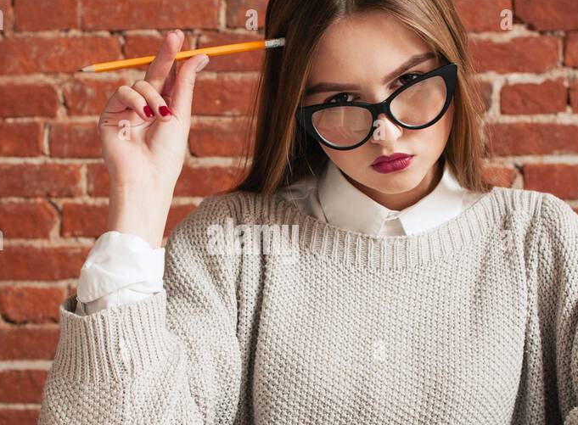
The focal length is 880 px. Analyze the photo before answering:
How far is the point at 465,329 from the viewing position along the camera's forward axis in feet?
4.01

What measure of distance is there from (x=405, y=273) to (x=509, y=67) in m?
0.75

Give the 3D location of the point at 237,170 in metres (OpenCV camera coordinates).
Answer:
(-0.10, -0.08, 1.79)

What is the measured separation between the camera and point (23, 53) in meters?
1.83

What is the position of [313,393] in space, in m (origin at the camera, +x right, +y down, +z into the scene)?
(0.03, 0.25, 1.19)

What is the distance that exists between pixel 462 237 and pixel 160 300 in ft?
1.62

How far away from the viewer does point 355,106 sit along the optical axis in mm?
1129

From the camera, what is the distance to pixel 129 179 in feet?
3.53

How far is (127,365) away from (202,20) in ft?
3.39

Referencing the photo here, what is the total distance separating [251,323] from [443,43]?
464 mm

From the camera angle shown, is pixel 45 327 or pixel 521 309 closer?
pixel 521 309

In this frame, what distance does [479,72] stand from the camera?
184cm

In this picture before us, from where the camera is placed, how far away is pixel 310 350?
1.21 metres

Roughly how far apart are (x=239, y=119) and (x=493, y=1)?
57 cm

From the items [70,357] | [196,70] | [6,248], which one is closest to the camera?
[70,357]

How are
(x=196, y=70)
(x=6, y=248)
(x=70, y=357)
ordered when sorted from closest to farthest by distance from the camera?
(x=70, y=357) < (x=196, y=70) < (x=6, y=248)

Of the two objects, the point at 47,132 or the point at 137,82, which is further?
the point at 47,132

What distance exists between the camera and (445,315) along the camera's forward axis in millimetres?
1233

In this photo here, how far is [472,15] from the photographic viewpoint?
6.03 ft

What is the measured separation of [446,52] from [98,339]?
0.59m

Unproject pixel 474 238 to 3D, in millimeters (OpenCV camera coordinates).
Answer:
(270, 39, 1292)

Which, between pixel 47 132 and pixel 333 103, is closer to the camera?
pixel 333 103

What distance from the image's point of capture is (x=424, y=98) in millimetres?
1140
